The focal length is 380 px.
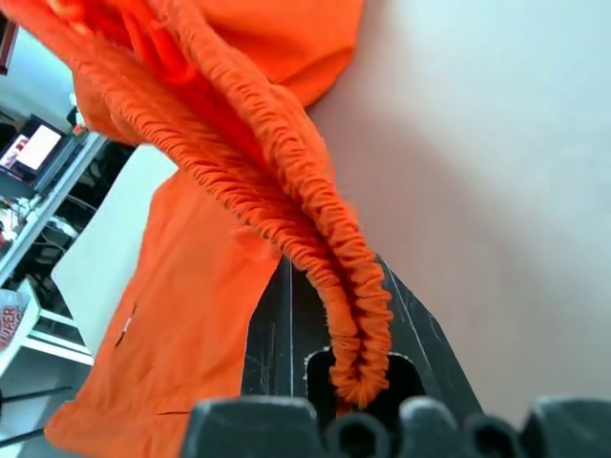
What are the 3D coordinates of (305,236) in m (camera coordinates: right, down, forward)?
(0.001, 0.001, 0.063)

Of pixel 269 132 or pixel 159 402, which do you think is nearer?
pixel 269 132

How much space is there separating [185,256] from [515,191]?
0.22 metres

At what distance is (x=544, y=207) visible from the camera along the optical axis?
145 millimetres

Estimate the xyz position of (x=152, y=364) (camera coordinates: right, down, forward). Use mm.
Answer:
(-90, 84, 228)

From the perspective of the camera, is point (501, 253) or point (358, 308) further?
point (501, 253)

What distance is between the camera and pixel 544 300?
0.424ft

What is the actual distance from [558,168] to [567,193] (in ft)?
0.04

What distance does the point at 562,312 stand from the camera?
0.12 m

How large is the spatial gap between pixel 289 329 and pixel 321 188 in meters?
0.02

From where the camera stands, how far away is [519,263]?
0.14 meters

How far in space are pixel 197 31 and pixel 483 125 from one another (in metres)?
0.16

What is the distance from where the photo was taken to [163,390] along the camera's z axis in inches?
8.19

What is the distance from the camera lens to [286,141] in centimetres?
6.4

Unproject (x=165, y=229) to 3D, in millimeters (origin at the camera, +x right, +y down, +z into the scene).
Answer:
(-119, 2, 335)

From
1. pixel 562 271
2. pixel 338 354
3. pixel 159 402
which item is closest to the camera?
pixel 338 354

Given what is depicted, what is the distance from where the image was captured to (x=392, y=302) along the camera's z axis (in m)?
0.07

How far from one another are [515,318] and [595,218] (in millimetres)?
46

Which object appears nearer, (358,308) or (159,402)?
(358,308)

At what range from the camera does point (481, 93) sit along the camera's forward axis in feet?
0.63

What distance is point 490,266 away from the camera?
0.480ft

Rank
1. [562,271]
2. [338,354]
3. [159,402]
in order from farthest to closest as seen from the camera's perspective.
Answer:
[159,402] → [562,271] → [338,354]
